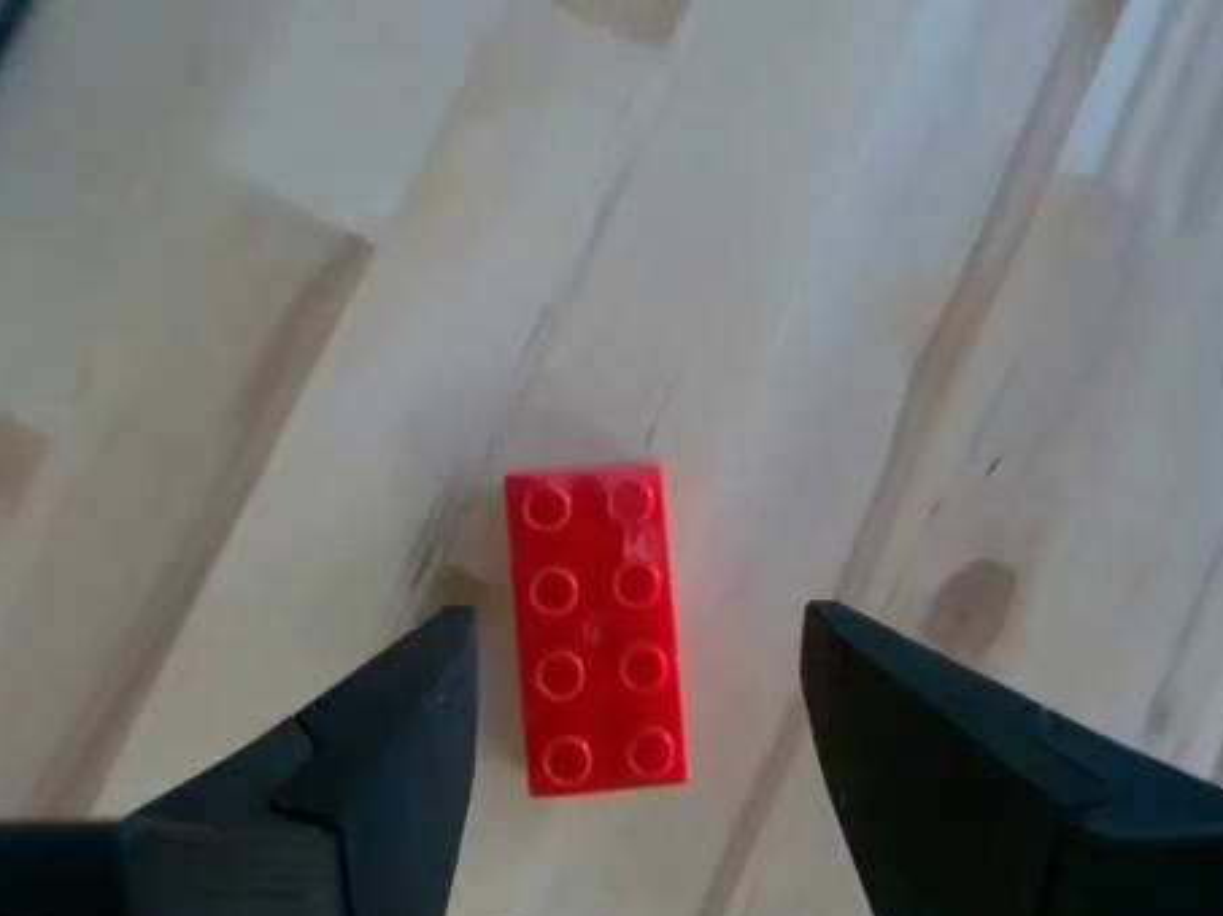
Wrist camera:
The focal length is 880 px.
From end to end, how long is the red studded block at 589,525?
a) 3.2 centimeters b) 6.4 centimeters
b
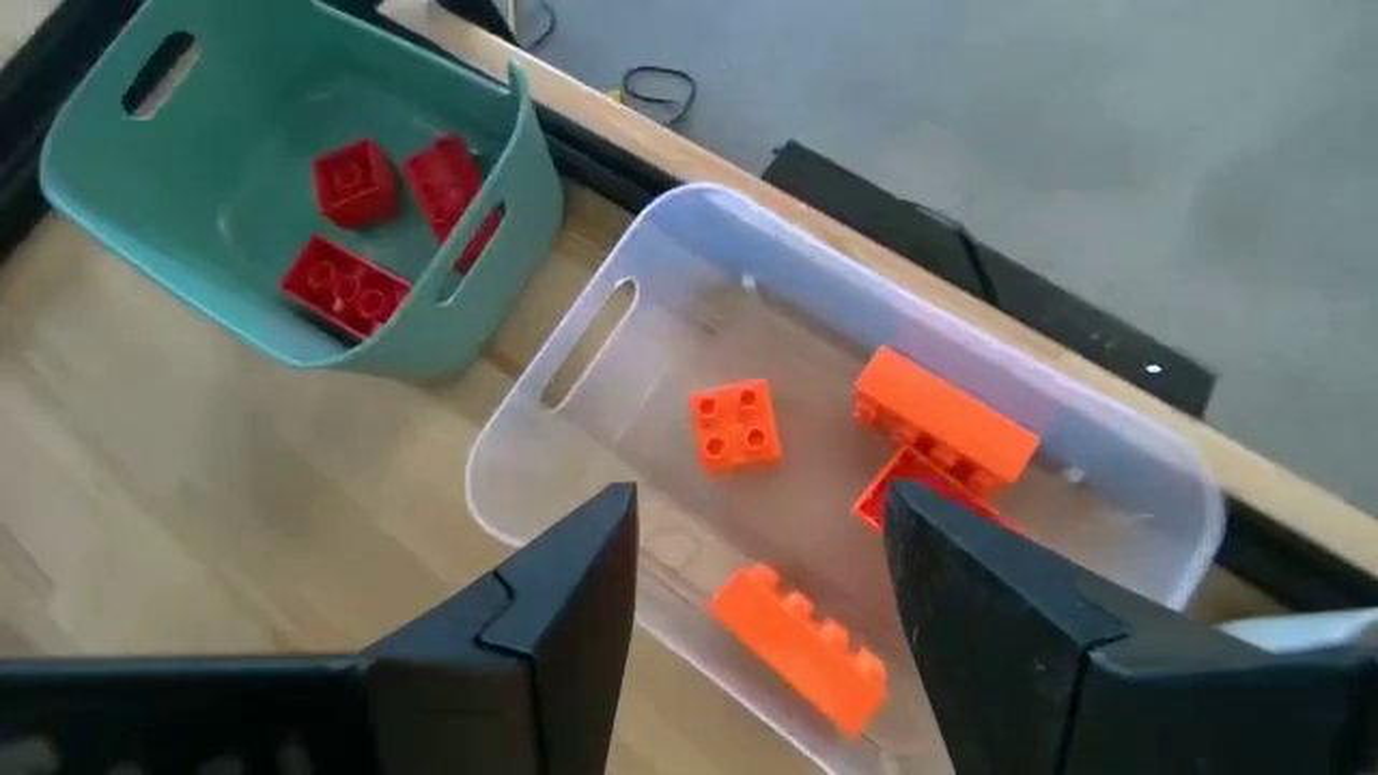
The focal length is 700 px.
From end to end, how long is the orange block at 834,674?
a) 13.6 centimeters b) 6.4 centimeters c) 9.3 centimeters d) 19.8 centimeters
b
